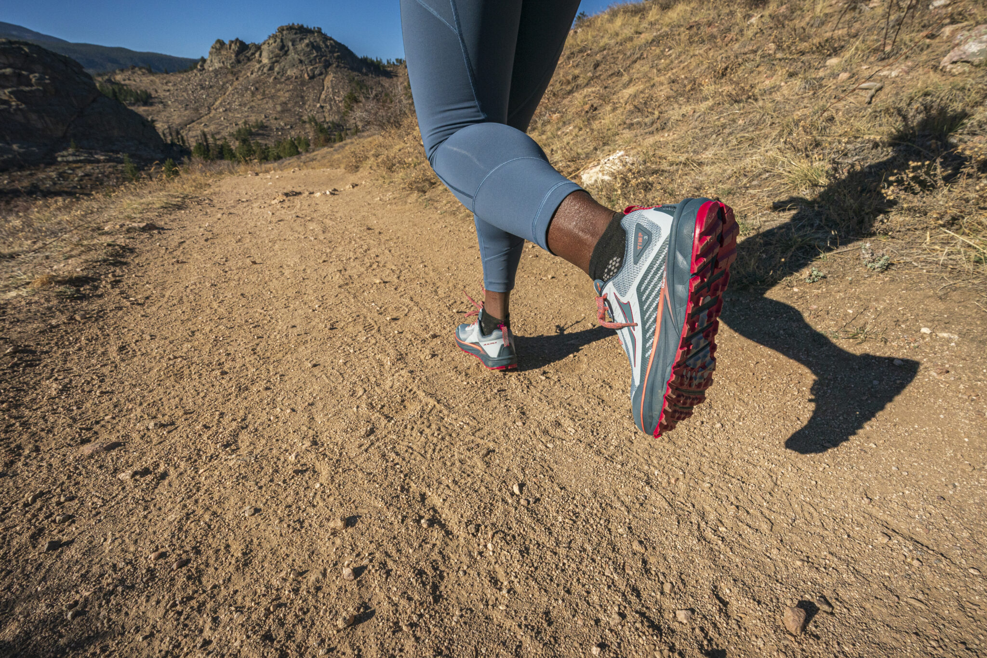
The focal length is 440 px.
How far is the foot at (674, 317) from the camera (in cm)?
51.1
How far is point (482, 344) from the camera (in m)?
1.107
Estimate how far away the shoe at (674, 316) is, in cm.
51.1
